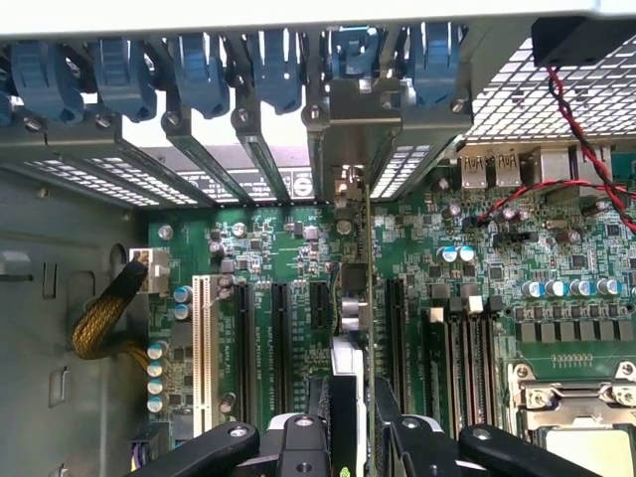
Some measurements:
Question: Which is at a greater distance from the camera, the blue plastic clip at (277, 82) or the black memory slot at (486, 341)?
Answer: The black memory slot.

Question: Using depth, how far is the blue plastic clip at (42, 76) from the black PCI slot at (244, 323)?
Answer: 148 millimeters.

